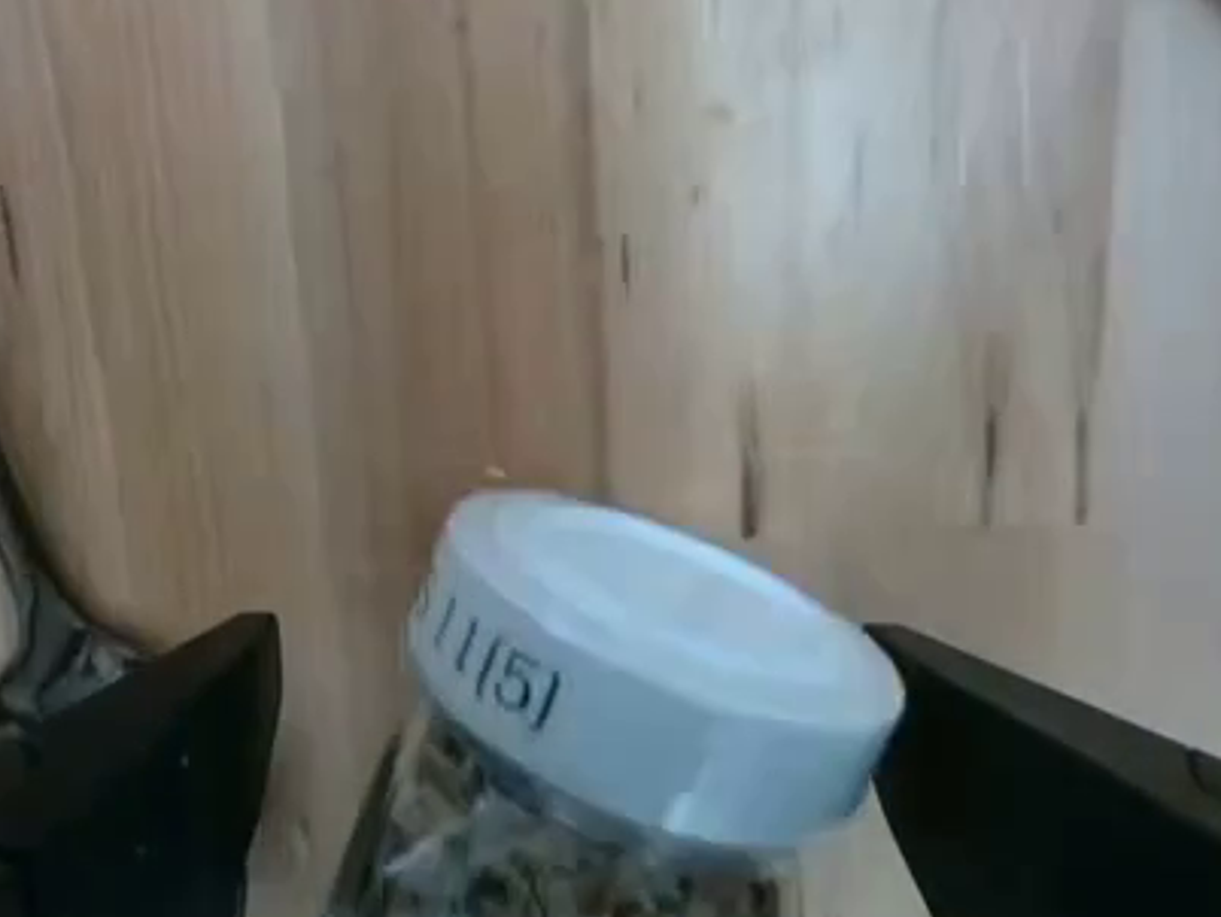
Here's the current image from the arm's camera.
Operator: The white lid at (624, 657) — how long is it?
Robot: 0.042 m
